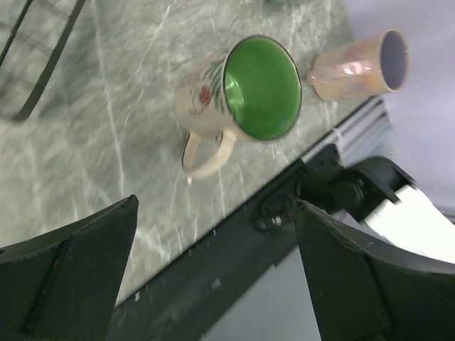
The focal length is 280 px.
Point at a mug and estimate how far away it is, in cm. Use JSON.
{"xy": [240, 96], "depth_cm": 36.8}
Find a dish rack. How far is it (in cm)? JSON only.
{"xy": [35, 26], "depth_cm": 25.4}
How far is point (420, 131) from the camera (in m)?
0.56
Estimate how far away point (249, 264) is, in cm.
41.1
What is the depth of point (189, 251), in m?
0.36
